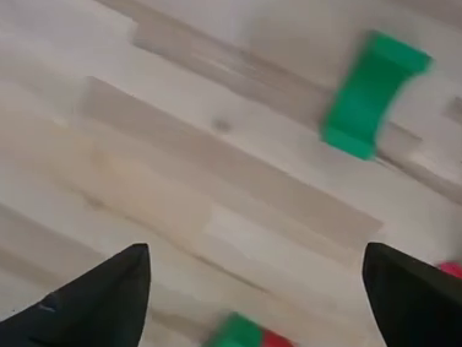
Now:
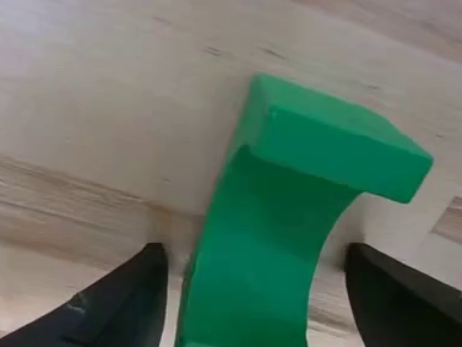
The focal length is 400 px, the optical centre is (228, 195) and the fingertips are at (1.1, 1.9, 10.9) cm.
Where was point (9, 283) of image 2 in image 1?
[241, 119]
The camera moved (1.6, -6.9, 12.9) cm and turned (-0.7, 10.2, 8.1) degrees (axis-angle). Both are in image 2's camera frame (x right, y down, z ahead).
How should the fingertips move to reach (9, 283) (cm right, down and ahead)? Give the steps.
In image 1: (241, 119)
Lens distortion: small
Corrected for the turn = (241, 119) rotated by (0.7, -10.2, -8.1) degrees = (158, 117)
Shift in y = 117 - 283 = -166 px
Pixels from centre = 117 - 195 = -78 px
Depth = (focal length · move down - pixels from centre · move ahead) / shift = (400 · (-6.9) - (-78) · 12.9) / (-166) = (-2760 - (-1006.2)) / (-166) = -1753.8 / (-166) = 10.6 cm
Right of the camera = (x - centre x) · depth / focal length = (9 - 228) · 10.6 / 400 = -5.8 cm
Down from the camera = (y - centre y) · depth / focal length = (283 - 195) · 10.6 / 400 = 2.3 cm
Offset = (right, down, depth) - fingertips = (-5.8, 2.3, 10.6) - (1.1, 1.9, 10.9) = (-6.9, 0.4, -0.3) cm
Between the fingers? no
